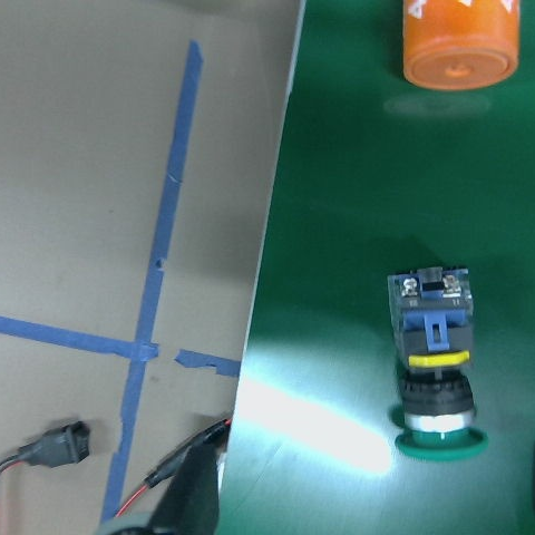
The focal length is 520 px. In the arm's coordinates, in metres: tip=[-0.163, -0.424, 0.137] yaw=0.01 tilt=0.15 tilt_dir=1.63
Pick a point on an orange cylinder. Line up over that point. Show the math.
Orange cylinder: pixel (459, 41)
Where the gripper would land: (361, 402)
Offset right in the picture ≈ 0.039 m
Offset up in the picture ≈ 0.147 m
Picture right, in the arm's axes = (cos(yaw), sin(yaw)) = (cos(0.01), sin(0.01)) = (1.000, 0.010)
Picture up, in the arm's axes = (-sin(yaw), cos(yaw)) = (-0.010, 1.000)
Move = offset right × picture right + offset up × picture up = 0.039 × (1.000, 0.010) + 0.147 × (-0.010, 1.000) = (0.038, 0.147) m
Goal = tip + move = (-0.163, -0.424) + (0.038, 0.147) = (-0.125, -0.277) m
Length of the move = √(0.038² + 0.147²) = 0.152 m
Lined up before moving (within 0.02 m)? 0.152 ≥ 0.02, so no
